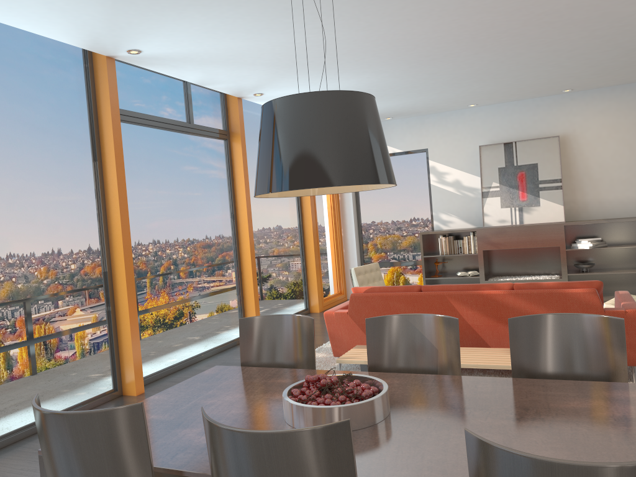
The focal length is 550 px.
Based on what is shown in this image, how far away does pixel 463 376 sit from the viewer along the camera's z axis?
2561 mm

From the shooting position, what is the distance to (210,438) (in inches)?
60.1

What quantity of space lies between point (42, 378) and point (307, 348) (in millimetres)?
2649

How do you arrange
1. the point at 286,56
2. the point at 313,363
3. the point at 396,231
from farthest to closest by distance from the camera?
the point at 396,231 > the point at 286,56 > the point at 313,363

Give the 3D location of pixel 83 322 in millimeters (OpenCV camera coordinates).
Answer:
(-2067, 784, 4856)

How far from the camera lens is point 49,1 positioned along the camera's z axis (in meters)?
3.80

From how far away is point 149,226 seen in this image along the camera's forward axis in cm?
571

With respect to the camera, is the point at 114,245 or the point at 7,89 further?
the point at 114,245

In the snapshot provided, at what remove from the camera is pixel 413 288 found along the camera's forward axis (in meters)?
4.83

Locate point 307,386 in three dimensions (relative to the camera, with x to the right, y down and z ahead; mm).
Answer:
(-43, 639, 2302)

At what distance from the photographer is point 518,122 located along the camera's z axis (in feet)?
29.1

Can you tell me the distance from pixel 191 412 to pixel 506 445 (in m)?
1.29

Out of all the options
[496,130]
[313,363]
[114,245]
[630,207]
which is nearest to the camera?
[313,363]

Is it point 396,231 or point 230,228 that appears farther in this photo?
point 396,231

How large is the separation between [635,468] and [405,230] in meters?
8.80

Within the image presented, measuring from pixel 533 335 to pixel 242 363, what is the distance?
1.56m

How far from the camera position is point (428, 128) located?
31.0 feet

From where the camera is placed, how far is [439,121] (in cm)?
938

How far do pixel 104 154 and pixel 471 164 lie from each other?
6.13 meters

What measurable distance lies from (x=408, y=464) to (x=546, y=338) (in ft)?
3.90

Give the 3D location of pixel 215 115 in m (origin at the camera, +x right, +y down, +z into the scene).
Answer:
(-1.29, -1.49, 6.93)

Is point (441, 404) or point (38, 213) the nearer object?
point (441, 404)

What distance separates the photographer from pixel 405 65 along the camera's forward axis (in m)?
6.19
